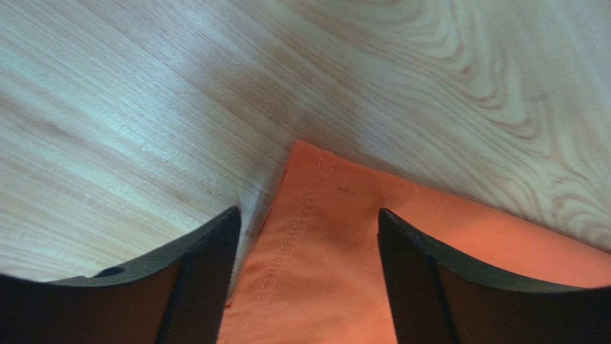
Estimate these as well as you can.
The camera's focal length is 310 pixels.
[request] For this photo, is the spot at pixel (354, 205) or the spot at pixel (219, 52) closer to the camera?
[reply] spot at pixel (219, 52)
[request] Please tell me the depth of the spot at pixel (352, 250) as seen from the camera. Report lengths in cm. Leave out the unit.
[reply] 17.0
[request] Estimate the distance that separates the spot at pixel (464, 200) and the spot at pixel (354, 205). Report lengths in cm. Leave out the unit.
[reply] 6.2
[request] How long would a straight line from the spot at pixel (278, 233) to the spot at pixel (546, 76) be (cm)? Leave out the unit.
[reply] 14.8
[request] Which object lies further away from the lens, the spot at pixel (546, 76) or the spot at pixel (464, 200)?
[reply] spot at pixel (464, 200)
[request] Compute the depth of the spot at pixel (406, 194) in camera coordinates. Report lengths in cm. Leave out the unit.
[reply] 15.9
